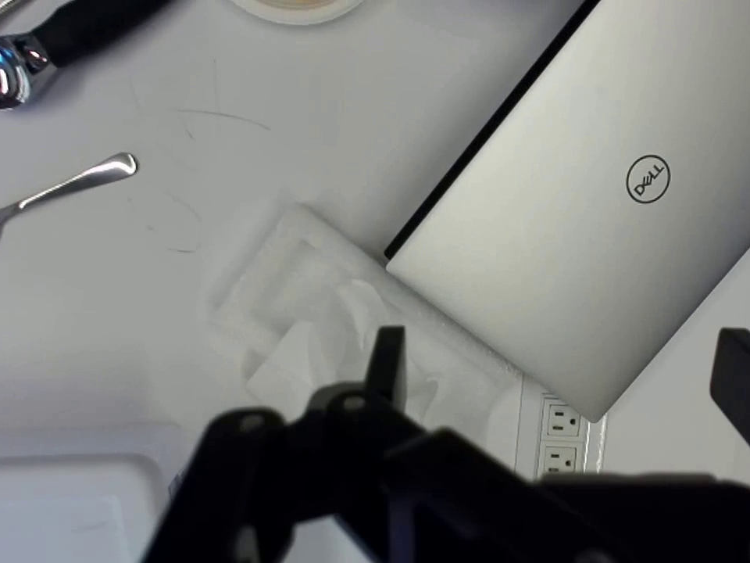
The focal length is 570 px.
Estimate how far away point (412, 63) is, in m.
0.439
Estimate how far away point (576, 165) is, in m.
0.420
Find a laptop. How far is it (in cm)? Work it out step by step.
Location: (683, 106)
Edges: (526, 76), (741, 254)
Span in the image = √((741 - 526)² + (254 - 76)²) = 279 px
Actual span ≈ 21.7 cm
Depth = focal length × actual span / span in the image = 570 × 21.7 / 279 = 44.3 cm
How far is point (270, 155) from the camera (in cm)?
44.5
